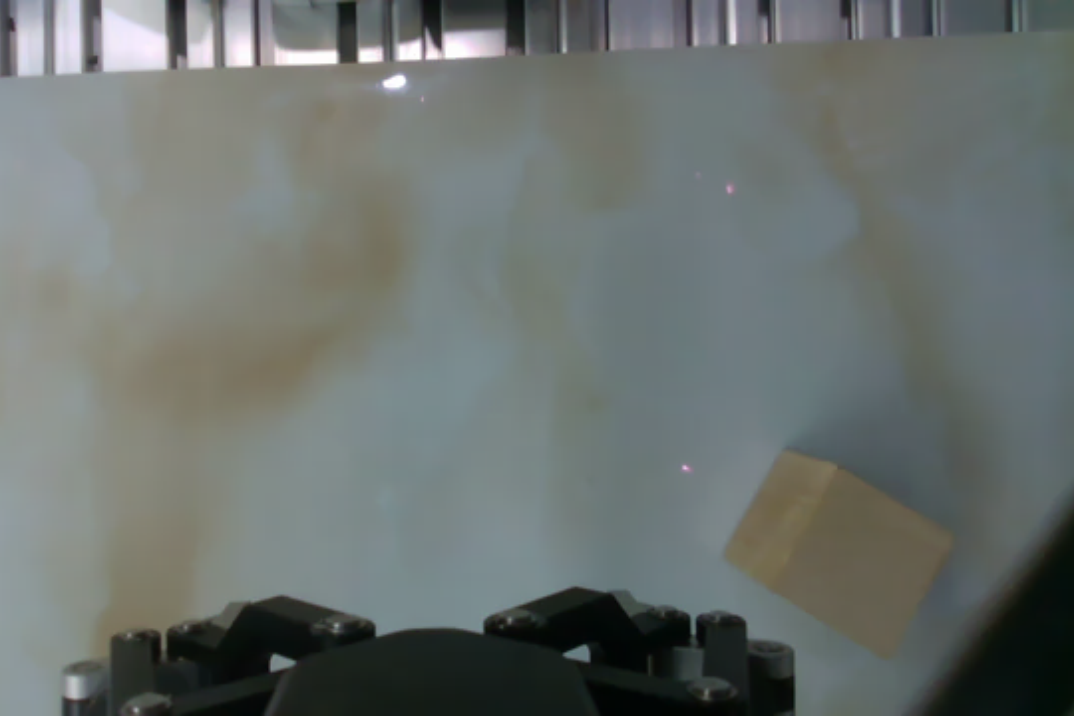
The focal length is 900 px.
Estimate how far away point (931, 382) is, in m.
0.427
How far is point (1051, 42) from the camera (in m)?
0.430
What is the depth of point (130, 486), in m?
0.420
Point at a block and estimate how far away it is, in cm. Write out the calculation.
Pixel: (830, 543)
Opposite edges: (804, 609), (875, 489)
Size in the image = sqrt((875 - 804)^2 + (609 - 489)^2) = 139 px
Physical size: about 5.6 cm
Depth = focal length * physical size / size in the image = 900 * 5.6 / 139 = 36.3 cm
